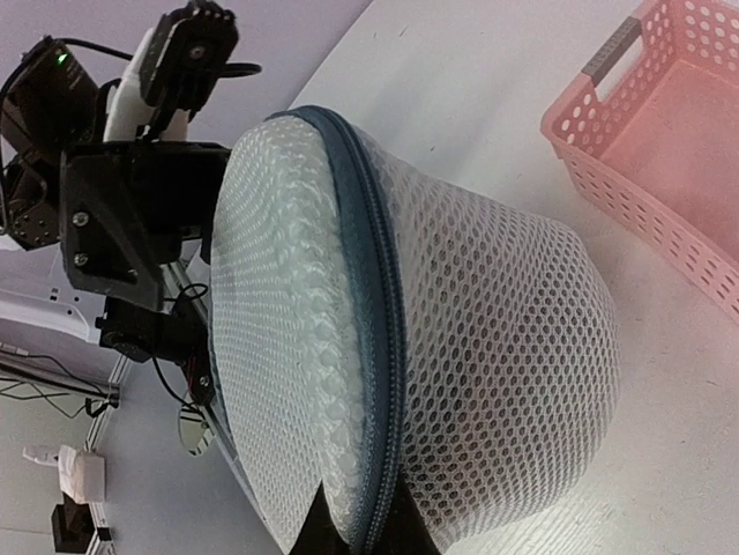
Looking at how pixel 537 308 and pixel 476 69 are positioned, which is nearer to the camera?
pixel 537 308

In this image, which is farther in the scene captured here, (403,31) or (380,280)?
(403,31)

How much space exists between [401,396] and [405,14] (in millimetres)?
647

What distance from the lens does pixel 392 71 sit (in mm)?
498

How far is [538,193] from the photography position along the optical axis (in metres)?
0.314

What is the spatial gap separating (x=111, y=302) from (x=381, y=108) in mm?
415

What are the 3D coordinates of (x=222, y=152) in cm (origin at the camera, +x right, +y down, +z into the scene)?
(-7.8, -7.0, 20.4)

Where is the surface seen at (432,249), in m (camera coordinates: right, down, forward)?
(0.015, -0.006, 0.083)

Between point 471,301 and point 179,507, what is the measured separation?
55.4 centimetres

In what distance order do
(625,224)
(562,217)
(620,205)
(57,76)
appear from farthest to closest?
(562,217)
(625,224)
(620,205)
(57,76)

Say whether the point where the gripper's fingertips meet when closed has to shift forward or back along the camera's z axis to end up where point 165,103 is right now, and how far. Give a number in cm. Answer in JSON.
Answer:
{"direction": "forward", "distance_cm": 7.3}

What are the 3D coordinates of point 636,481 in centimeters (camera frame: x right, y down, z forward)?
(18.3, 13.5, 19.6)

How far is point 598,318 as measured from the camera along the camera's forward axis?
0.339 ft

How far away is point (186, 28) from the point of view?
137mm

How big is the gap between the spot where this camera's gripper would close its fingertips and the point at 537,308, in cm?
6.3

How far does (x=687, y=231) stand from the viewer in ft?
0.532

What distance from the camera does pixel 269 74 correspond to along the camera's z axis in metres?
0.596

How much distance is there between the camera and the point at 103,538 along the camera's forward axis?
0.523 m

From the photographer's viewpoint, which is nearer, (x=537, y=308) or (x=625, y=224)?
(x=537, y=308)

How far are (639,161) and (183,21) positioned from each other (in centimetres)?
33.1

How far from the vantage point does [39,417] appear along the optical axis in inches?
23.57

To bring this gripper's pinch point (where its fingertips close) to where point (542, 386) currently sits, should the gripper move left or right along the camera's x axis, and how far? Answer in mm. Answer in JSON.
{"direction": "right", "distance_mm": 47}

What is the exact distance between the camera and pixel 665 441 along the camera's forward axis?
0.637 feet

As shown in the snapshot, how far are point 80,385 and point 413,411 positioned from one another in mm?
757

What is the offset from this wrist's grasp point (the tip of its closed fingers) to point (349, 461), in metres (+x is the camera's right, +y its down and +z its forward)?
(-0.003, -0.019, -0.030)

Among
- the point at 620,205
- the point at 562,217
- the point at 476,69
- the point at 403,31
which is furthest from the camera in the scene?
the point at 403,31

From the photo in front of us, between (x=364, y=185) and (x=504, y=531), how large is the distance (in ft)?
0.919
